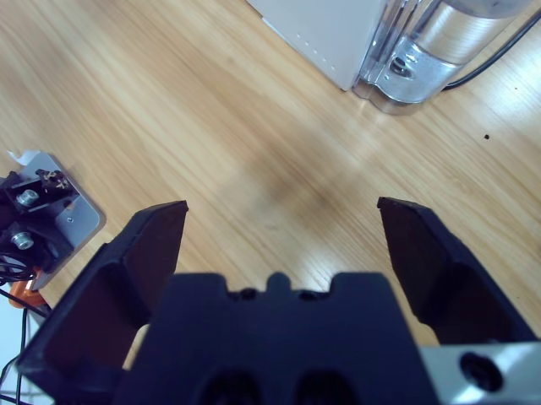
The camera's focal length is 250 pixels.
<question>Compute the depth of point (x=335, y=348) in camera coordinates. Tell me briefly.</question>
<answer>Seen from the camera, point (x=335, y=348) lies at a depth of 44 millimeters.</answer>
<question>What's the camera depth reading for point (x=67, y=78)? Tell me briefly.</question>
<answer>From the viewpoint of this photo, point (x=67, y=78) is 277 millimeters away.</answer>
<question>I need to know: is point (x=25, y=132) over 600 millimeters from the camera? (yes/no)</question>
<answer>No.</answer>
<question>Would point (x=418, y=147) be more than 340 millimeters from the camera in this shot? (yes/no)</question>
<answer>No.</answer>
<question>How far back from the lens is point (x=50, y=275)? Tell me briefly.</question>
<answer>The camera sees point (x=50, y=275) at a depth of 253 millimeters.</answer>
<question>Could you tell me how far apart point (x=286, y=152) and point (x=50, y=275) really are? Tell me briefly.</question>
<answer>Straight-line distance, point (x=286, y=152) to point (x=50, y=275): 274 millimeters.</answer>
